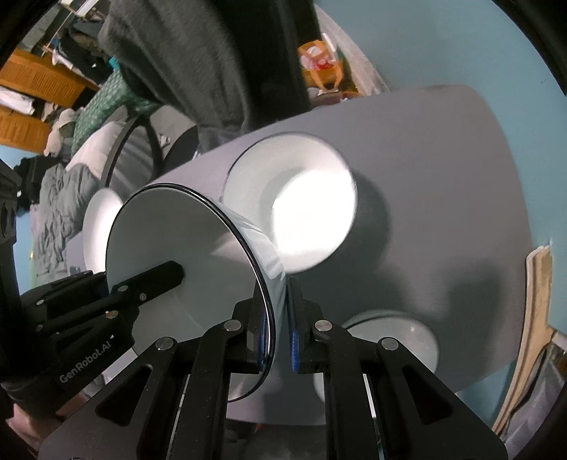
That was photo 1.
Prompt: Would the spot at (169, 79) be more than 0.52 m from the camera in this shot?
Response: No.

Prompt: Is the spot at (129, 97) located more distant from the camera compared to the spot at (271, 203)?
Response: Yes.

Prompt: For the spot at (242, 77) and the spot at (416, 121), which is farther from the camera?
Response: The spot at (242, 77).

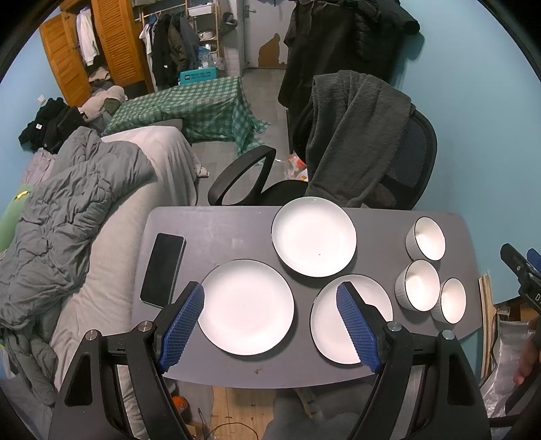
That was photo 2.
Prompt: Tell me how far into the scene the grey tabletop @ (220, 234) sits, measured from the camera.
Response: 0.395 m.

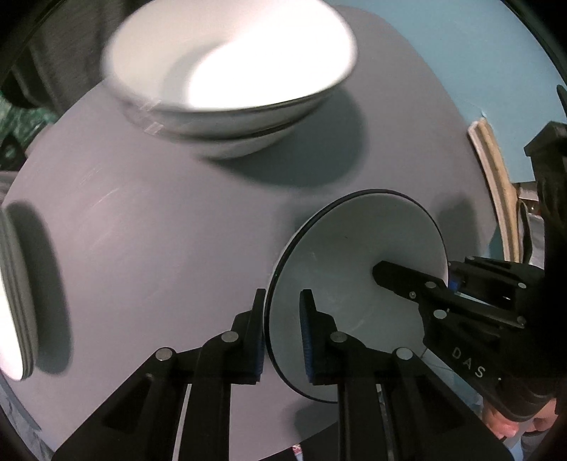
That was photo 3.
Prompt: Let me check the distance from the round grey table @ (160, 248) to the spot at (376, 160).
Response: 0.161 m.

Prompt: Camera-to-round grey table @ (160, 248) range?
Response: 0.114 m.

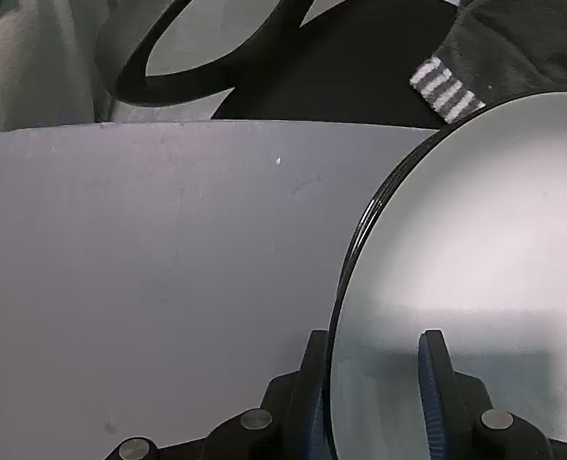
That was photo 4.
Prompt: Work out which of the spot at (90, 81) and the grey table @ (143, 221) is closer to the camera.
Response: The grey table @ (143, 221).

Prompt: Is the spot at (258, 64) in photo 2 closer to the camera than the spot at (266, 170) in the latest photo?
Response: No.

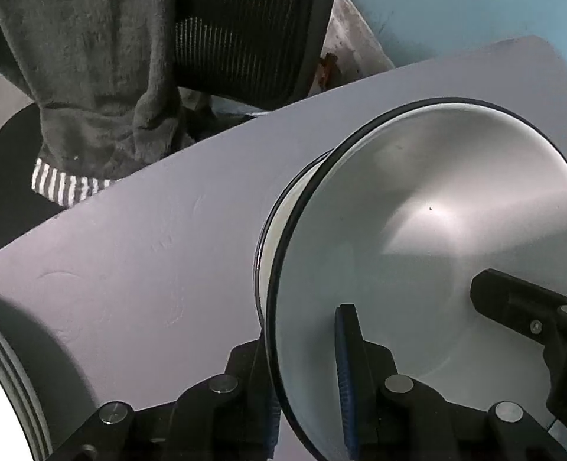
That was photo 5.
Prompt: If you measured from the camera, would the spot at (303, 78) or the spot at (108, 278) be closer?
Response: The spot at (108, 278).

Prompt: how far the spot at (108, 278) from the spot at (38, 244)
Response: 0.053 m.

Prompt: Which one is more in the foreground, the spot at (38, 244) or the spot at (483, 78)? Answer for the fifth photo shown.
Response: The spot at (38, 244).

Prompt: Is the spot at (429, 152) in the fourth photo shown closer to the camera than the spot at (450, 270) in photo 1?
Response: Yes.

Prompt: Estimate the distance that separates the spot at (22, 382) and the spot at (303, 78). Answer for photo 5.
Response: 0.271 m.

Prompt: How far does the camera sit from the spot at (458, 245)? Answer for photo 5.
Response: 0.138 m.

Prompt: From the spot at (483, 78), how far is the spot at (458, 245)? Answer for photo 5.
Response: 0.173 m.

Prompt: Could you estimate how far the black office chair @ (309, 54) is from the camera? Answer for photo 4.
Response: 0.375 m.

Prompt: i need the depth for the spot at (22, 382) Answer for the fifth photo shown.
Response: 0.146 m.

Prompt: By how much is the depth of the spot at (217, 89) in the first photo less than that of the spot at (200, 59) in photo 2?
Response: 0.906 m.

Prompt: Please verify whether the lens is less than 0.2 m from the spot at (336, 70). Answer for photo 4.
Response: No.

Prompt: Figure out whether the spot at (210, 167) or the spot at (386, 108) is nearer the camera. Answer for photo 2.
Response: The spot at (386, 108).

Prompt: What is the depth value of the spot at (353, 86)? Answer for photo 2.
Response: 0.396 m.

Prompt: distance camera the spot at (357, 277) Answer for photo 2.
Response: 0.338 m.

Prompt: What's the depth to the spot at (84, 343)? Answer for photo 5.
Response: 0.182 m.

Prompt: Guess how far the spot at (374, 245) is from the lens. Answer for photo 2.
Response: 0.390 m.

